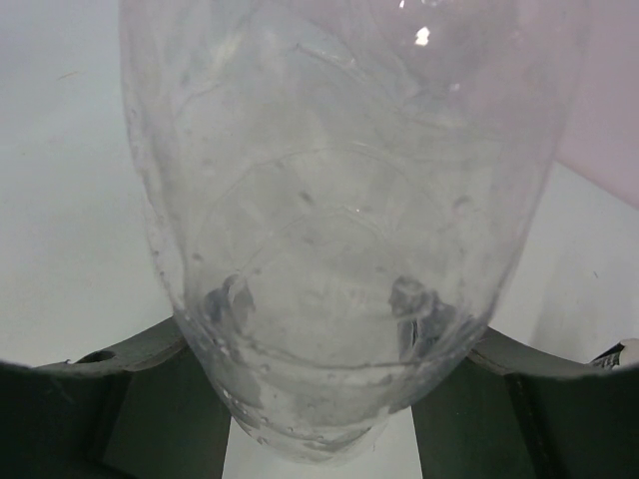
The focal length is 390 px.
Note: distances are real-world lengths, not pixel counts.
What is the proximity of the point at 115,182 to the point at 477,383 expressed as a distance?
14.54 inches

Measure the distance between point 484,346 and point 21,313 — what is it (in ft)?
1.036

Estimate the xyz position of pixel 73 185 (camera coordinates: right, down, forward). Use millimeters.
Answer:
(-224, -51, 345)

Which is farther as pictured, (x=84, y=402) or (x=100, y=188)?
(x=100, y=188)

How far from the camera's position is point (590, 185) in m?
0.546

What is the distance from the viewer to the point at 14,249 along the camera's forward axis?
0.299m

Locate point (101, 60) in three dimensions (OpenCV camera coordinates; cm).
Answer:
(-25.9, -21.1, 44.8)

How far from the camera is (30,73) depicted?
40.9cm

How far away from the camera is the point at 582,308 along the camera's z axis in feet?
1.337

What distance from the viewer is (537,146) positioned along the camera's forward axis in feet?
1.789

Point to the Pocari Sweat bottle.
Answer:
(339, 230)

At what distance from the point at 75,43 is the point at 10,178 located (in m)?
0.217

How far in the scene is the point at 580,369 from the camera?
69 millimetres

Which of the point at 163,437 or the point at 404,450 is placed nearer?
the point at 163,437

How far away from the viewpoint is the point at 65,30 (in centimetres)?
46.3

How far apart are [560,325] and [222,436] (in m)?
0.382

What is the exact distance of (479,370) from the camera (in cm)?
7.2

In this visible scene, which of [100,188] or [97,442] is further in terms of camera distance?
[100,188]
